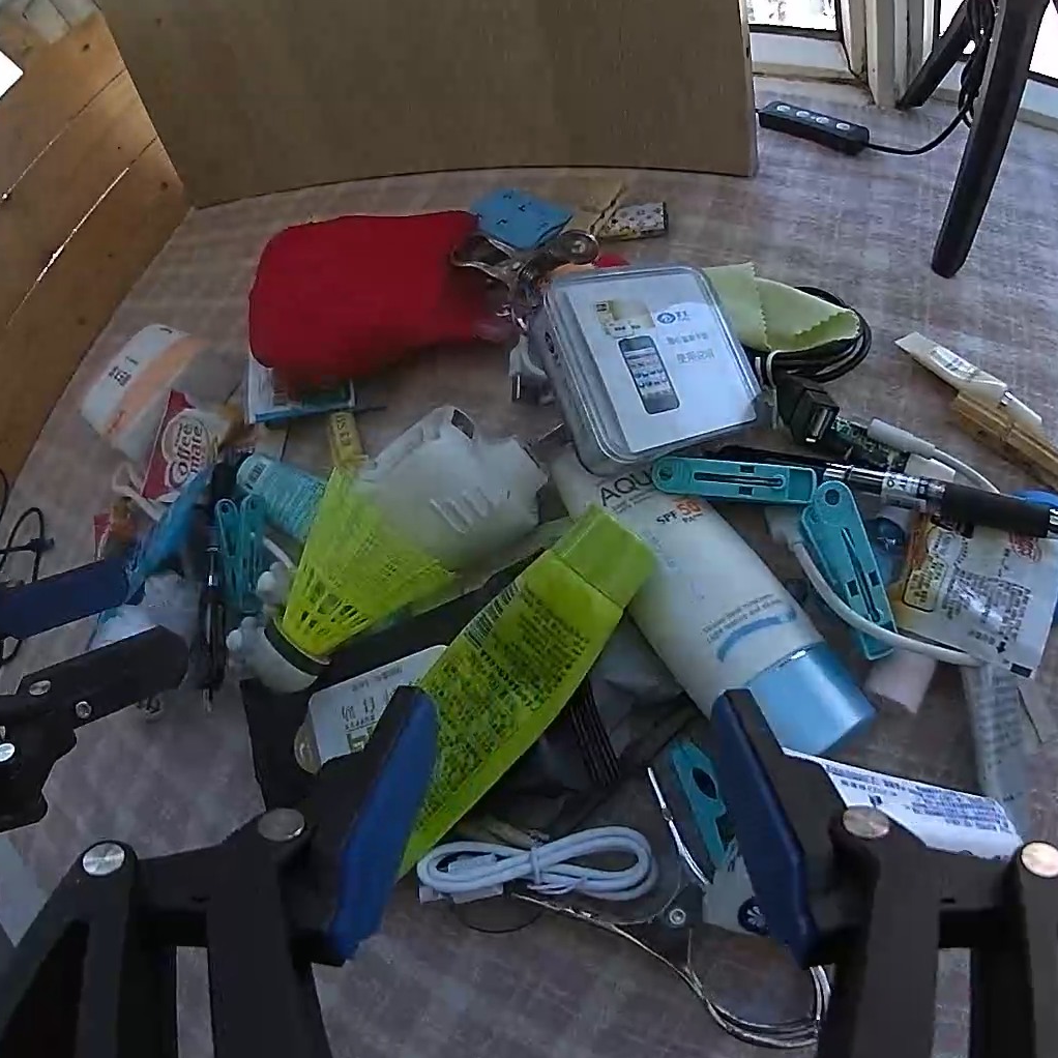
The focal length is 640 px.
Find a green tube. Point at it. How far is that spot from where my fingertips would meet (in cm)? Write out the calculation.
Where the fingertips would meet: at (576, 715), depth ≈ 12.9 cm
Green tube: at (530, 642), depth ≈ 19.3 cm
Forward = object depth − fingertip depth = 19.3 − 12.9 = 6.4 cm
Right of the fingertips ≈ -1.4 cm
Down from the fingertips ≈ -0.5 cm
Distance = √(forward² + right² + down²) = √(6.4² + (-1.4)² + (-0.5)²) = 6.6 cm
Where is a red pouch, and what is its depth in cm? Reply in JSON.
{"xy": [362, 291], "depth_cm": 28.1}
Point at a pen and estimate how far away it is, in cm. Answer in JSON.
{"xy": [963, 496], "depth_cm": 17.8}
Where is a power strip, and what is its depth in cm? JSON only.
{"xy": [813, 123], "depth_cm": 29.1}
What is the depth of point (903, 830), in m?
0.070
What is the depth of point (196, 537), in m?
0.270
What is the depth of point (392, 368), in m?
0.312
